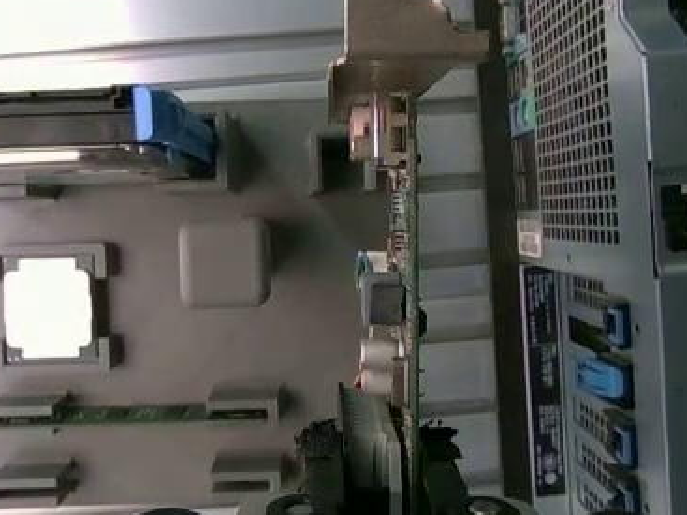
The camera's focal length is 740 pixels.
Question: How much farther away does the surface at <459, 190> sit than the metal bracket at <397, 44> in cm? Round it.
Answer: 26 cm

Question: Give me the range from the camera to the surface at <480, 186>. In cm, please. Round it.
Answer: 39 cm

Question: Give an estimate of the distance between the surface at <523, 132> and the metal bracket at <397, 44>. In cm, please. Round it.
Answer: 24 cm

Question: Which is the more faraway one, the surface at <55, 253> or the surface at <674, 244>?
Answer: the surface at <55, 253>

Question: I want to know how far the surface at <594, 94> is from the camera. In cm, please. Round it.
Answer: 26 cm

